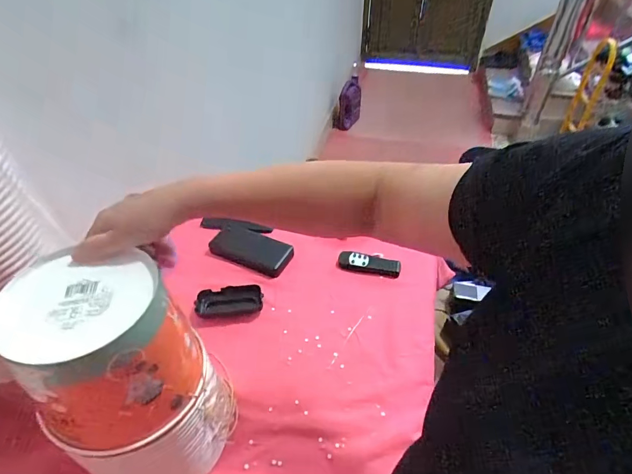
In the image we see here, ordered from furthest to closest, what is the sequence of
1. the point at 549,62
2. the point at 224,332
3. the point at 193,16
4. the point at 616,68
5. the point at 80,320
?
the point at 549,62 → the point at 616,68 → the point at 224,332 → the point at 80,320 → the point at 193,16

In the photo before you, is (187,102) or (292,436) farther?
(292,436)

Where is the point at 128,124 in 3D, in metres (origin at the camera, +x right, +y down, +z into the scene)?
(-0.203, -0.122, 0.429)

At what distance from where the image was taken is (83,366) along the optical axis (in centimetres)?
30.2

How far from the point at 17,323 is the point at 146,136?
0.224m

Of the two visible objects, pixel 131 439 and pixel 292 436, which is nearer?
pixel 131 439

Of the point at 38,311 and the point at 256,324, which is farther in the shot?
the point at 256,324

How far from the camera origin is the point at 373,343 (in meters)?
0.621

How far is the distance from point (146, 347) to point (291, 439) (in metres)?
0.279

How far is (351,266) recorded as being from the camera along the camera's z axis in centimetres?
72.7

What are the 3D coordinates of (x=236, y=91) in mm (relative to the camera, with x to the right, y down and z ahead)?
(-66, -120, 327)

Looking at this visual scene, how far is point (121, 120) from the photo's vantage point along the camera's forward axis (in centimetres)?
42.6

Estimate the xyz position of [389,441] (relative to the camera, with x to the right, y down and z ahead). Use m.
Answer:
(0.095, 0.265, 0.513)

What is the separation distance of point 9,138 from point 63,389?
331 millimetres

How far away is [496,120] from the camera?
217.5cm

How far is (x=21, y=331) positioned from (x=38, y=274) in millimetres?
67

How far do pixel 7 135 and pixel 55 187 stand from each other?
0.264 feet

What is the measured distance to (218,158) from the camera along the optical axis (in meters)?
0.450

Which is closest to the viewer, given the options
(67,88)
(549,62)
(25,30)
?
(25,30)

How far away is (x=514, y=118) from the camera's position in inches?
86.00

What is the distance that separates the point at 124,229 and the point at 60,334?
10.4 centimetres

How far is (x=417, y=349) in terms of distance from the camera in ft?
1.964

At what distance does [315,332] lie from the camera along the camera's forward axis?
0.638m
